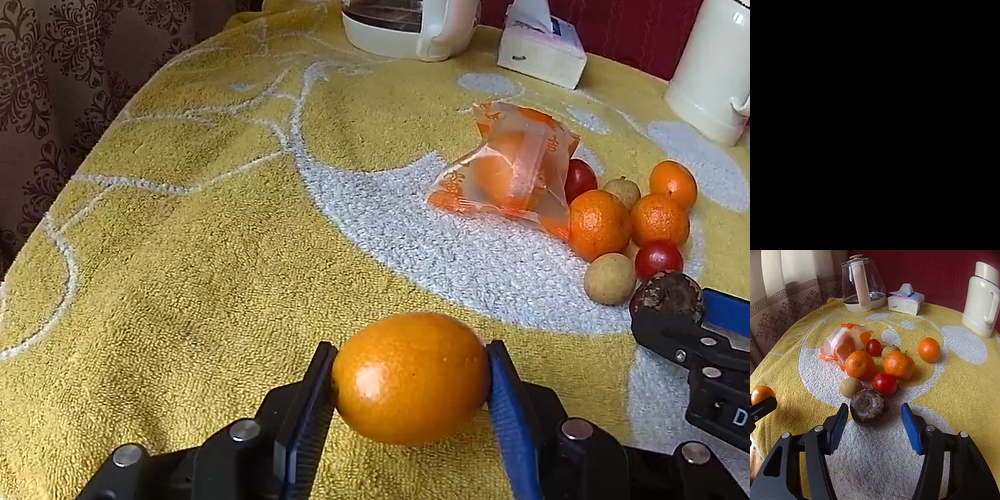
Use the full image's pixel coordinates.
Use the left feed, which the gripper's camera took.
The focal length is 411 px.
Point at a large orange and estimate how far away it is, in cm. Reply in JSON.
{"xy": [412, 377], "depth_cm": 9.8}
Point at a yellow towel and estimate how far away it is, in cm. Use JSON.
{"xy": [182, 234], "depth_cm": 18.4}
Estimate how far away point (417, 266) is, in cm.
19.7
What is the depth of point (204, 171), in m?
0.23
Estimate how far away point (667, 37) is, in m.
0.76
